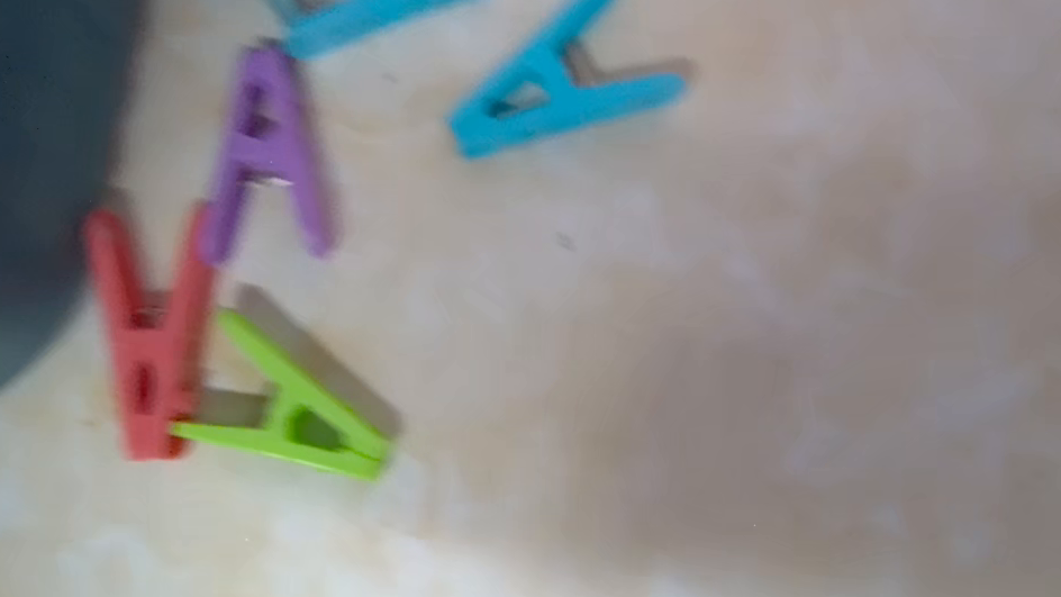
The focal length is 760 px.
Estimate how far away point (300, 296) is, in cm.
17.8
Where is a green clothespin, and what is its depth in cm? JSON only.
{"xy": [308, 412], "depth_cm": 17.2}
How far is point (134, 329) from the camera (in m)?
0.174
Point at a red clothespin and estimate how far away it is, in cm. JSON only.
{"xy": [151, 342], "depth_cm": 17.0}
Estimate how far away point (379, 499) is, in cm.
17.2
